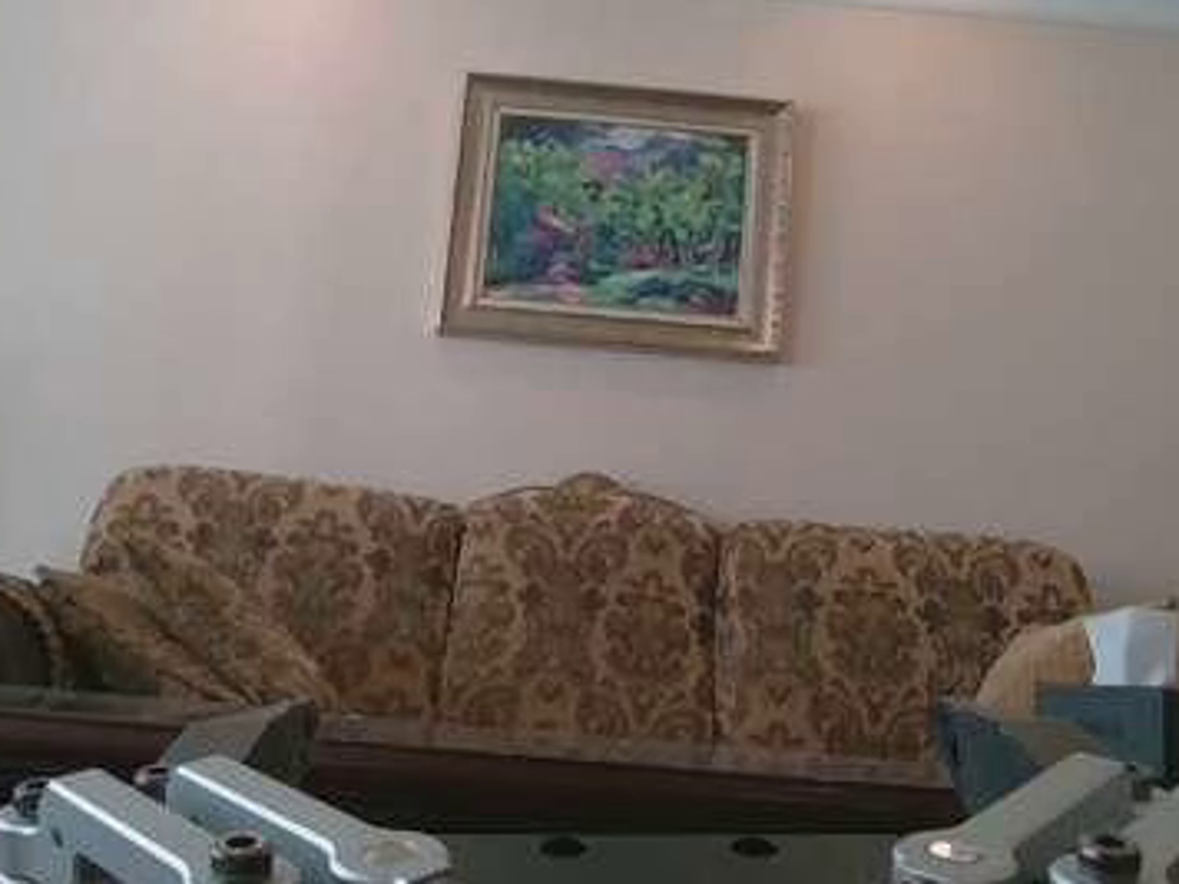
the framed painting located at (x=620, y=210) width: 0.784m.
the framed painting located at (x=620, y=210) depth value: 3.055m.
